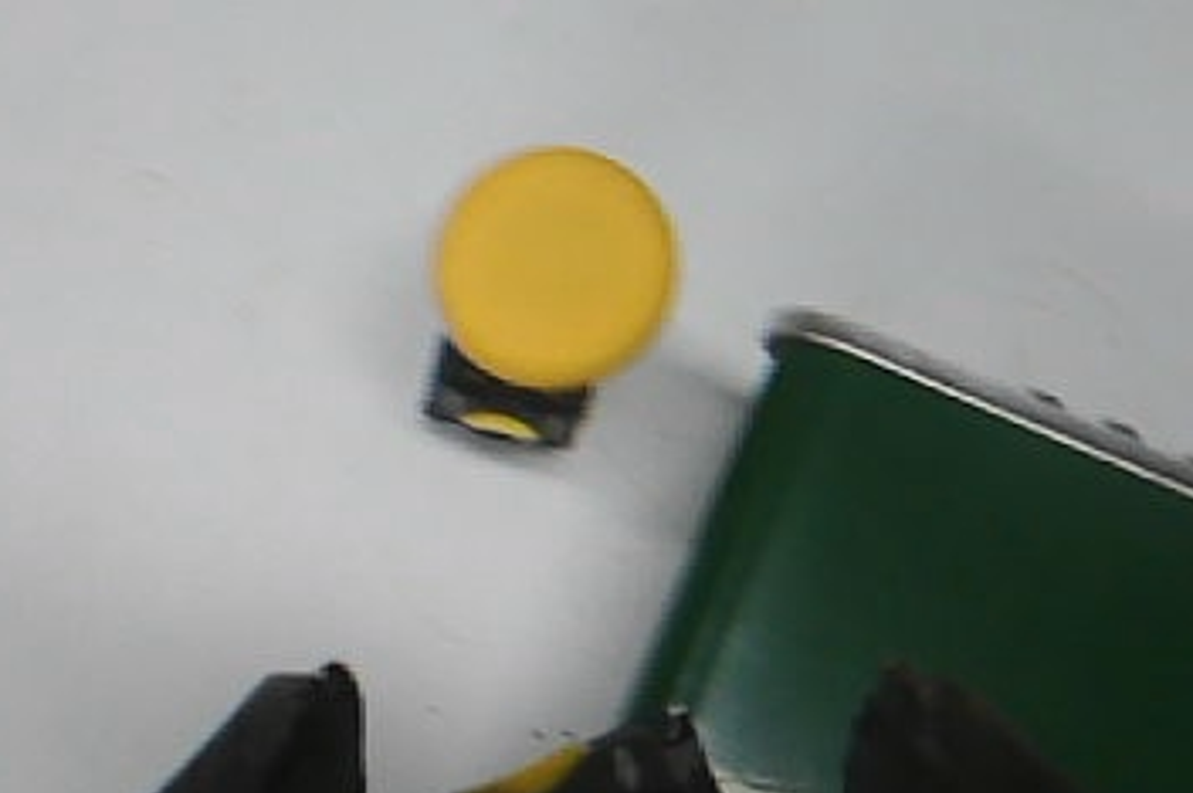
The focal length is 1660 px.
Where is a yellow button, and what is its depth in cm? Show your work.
Pixel: (557, 245)
Edge pixels: (438, 267), (676, 267)
Apparent size = 676 − 438 = 238 px
Real size ≈ 3.6 cm
Distance = focal length × real size / apparent size = 1660 × 3.6 / 238 = 25.1 cm
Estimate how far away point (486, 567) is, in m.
0.32
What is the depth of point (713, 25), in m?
0.34
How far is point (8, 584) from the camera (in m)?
0.30
